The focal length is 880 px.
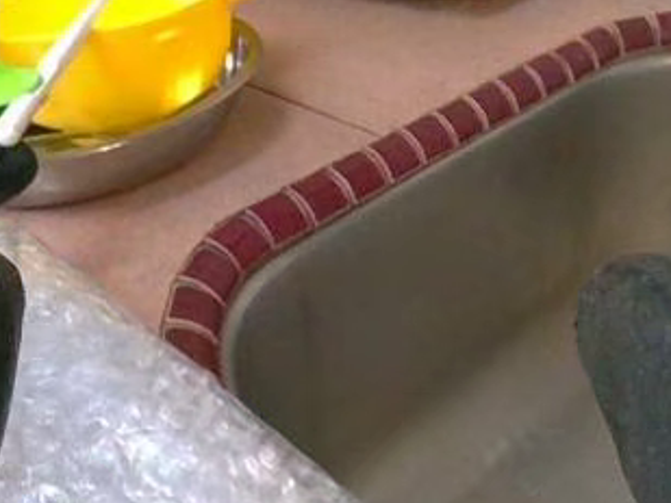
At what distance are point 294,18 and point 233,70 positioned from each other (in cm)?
12.5

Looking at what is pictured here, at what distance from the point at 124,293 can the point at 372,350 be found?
0.393 ft

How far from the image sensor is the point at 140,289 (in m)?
0.27

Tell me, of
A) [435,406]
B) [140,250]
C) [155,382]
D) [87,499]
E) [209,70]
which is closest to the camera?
[87,499]

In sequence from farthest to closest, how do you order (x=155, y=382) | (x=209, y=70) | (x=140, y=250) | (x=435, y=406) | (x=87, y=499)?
(x=435, y=406)
(x=209, y=70)
(x=140, y=250)
(x=155, y=382)
(x=87, y=499)

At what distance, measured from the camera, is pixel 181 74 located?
1.091 feet

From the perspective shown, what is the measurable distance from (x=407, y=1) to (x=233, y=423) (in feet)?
1.13

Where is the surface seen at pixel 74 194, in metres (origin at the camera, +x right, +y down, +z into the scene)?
(-0.096, -0.021, 0.314)

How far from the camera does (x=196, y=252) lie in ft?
0.94

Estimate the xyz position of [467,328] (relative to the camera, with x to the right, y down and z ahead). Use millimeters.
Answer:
(58, 34, 399)

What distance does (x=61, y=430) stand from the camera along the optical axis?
0.17 meters

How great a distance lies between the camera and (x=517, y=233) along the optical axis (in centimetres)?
40.0

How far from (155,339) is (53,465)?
4.0cm

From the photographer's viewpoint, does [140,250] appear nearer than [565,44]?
Yes

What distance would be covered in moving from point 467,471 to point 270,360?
0.14 m

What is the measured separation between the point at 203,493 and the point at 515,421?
0.928ft

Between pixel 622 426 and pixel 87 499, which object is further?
pixel 87 499

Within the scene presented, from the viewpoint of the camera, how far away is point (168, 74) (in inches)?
12.92

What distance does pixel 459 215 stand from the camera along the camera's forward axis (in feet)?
1.20

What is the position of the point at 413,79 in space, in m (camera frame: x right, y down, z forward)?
(0.033, -0.076, 0.385)

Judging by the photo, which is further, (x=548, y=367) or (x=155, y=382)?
(x=548, y=367)

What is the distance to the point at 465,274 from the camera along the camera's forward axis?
38.3cm

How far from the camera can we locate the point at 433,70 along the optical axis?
1.285 feet
